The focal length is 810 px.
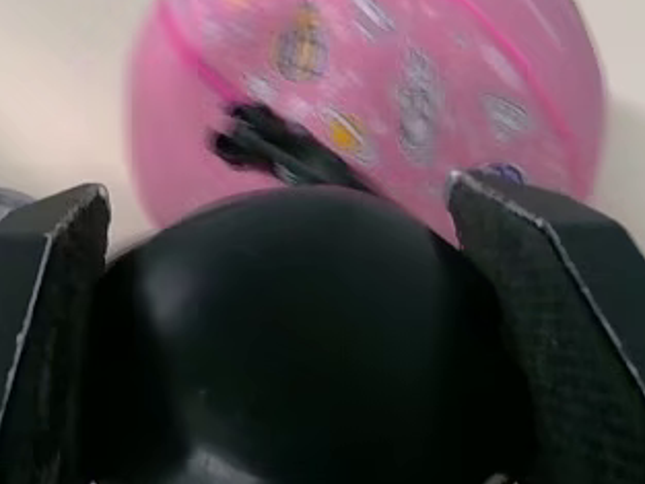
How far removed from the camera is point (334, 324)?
0.252ft

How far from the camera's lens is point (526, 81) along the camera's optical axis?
0.250 metres

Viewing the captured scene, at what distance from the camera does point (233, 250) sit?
8.2cm

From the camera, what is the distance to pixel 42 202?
0.084 m

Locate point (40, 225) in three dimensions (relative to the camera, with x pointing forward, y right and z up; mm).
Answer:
(76, -27, 1)

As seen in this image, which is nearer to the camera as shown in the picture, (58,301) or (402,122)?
(58,301)

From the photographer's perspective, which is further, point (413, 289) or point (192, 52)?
point (192, 52)

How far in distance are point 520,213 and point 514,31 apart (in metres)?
0.183

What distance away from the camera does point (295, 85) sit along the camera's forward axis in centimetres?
23.2

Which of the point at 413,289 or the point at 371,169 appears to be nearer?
the point at 413,289

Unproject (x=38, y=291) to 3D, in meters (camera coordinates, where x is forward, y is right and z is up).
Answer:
(0.067, -0.024, -0.004)

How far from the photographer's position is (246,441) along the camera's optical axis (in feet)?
0.233

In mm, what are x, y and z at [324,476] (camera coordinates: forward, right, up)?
(71, 0, -20)

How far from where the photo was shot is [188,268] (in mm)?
81

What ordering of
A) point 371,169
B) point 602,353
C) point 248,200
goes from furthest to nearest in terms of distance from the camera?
1. point 371,169
2. point 248,200
3. point 602,353

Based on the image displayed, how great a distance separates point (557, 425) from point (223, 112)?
17.7 cm

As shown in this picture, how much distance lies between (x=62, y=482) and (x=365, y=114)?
0.579 ft

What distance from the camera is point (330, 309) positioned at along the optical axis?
7.8 centimetres

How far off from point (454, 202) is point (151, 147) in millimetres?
180

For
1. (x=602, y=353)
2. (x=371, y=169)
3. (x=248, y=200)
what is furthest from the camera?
(x=371, y=169)

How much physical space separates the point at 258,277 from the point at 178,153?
0.588 ft

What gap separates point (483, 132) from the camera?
9.58 inches

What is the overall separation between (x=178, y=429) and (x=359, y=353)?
1.8cm
